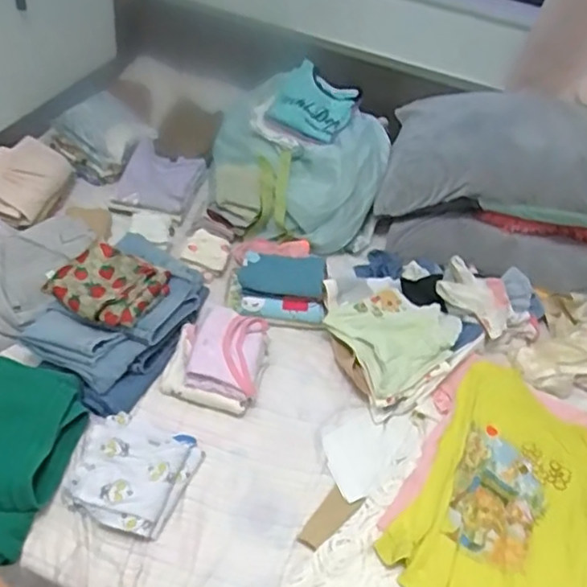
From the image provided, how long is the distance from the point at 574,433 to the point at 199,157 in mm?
1045

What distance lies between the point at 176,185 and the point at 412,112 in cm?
61.3

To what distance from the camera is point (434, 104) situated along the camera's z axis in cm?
151.9

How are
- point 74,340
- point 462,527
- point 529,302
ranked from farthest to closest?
1. point 529,302
2. point 74,340
3. point 462,527

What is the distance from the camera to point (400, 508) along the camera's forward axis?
97.3 centimetres

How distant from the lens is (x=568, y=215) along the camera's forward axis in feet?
4.16

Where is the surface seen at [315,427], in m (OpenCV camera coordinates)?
(0.039, 0.237, 1.105)

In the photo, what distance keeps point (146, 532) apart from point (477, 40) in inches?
51.57

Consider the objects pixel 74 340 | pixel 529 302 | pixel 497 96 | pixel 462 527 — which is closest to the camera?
pixel 462 527

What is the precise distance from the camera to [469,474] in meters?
1.04

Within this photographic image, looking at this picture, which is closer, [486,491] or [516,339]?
[486,491]

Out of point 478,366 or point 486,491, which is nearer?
point 486,491

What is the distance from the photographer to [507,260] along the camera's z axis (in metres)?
1.32

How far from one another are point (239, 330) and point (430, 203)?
51.3 cm

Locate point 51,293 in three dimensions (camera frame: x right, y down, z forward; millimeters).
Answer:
(-433, 1, 1113)

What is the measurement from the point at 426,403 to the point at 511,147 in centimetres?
56.7

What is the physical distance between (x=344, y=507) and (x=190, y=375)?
1.126 ft

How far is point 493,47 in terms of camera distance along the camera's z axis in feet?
4.92

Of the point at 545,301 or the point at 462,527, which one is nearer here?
the point at 462,527

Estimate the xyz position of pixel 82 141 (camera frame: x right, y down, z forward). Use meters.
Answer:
(-0.497, -0.357, 1.469)

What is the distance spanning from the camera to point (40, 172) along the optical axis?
1375 millimetres

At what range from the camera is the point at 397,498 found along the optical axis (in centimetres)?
98.6

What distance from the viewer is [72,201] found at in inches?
57.57
